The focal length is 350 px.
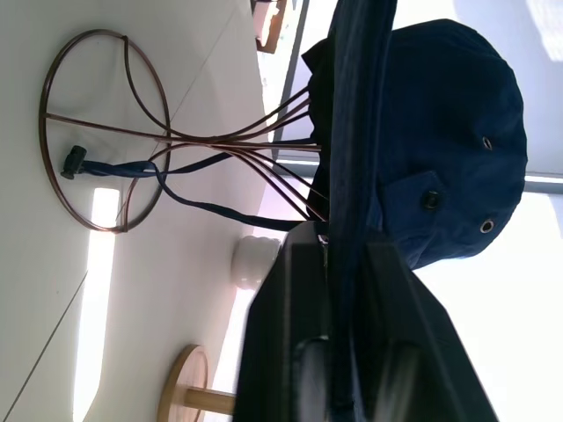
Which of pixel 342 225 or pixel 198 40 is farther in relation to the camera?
pixel 198 40

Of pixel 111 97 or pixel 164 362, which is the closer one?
pixel 111 97

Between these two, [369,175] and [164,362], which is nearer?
[369,175]

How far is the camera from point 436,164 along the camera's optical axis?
5.82 inches

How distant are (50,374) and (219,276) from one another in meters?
0.378

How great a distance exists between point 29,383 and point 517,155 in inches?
12.77

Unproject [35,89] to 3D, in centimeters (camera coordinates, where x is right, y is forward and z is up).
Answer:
(-16.0, 22.7, 8.1)

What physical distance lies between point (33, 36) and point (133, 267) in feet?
0.701

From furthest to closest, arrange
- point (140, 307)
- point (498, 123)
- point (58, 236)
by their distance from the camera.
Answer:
point (140, 307) → point (58, 236) → point (498, 123)

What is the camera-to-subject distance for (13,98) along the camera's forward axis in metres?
0.212

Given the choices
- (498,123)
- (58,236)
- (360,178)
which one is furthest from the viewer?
(58,236)

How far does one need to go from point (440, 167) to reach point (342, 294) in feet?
0.337

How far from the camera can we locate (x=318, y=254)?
71 millimetres

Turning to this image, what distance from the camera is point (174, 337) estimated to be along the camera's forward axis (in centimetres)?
45.9

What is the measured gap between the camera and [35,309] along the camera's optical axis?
0.236 m

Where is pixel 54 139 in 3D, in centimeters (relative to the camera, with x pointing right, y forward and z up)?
(-15.9, 24.5, 5.1)

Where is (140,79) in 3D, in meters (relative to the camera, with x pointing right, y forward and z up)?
(-0.134, 0.337, 0.129)

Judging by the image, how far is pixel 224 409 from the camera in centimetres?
43.1

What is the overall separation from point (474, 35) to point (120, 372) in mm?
391

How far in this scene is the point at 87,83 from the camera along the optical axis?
0.273 meters

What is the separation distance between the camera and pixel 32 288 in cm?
23.3

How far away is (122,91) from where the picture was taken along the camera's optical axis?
317 millimetres

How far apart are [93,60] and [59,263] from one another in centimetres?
16.4
